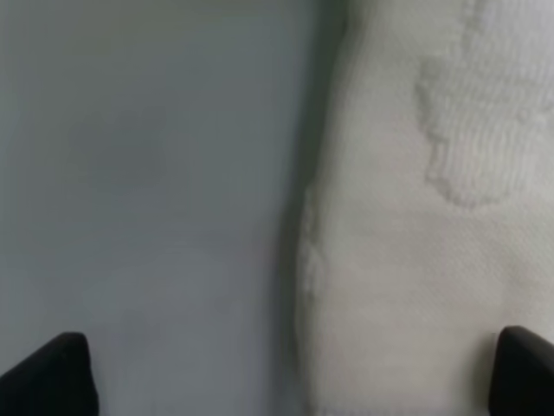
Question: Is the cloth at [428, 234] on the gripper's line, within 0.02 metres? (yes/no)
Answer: no

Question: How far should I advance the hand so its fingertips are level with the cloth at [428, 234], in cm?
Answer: About 0.5 centimetres.

